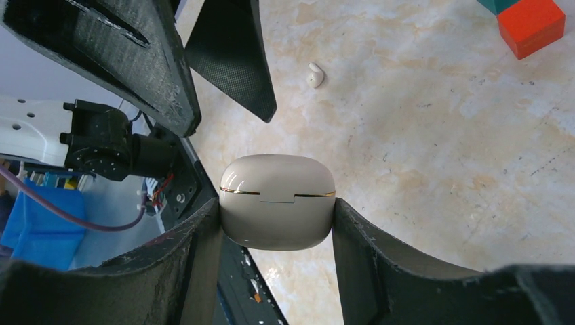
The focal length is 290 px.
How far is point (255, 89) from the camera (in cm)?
18.5
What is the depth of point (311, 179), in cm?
12.8
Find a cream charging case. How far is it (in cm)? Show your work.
Location: (276, 186)
Edges: (220, 202), (334, 202)
Size in pixels = 334 - 220 = 114 px
True size ≈ 5.1 cm
Depth = focal length * true size / size in pixels = 290 * 5.1 / 114 = 13.0 cm
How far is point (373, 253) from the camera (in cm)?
8.2
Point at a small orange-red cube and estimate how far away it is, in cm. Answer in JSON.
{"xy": [531, 20], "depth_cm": 17.6}
